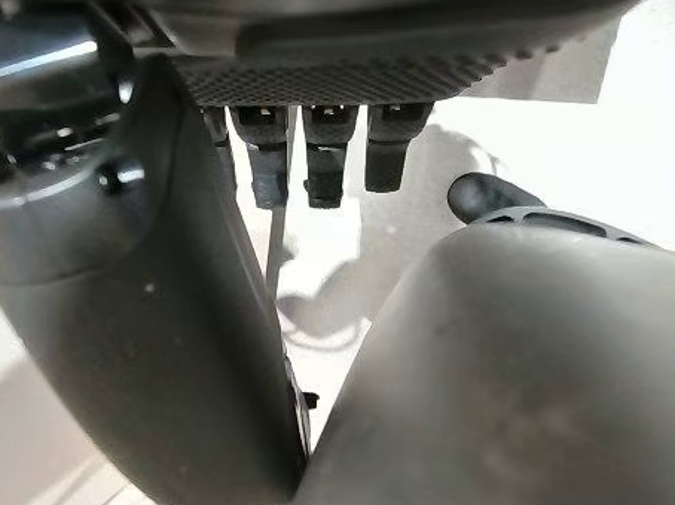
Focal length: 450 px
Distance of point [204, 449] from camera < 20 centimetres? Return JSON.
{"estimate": true}
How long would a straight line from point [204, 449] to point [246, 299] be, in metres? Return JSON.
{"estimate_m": 0.027}
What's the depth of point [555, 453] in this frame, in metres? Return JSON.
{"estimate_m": 0.064}
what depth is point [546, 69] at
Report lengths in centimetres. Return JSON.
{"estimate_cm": 63.3}
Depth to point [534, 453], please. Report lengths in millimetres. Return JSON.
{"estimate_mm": 64}
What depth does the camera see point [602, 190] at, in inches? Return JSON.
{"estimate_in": 24.9}
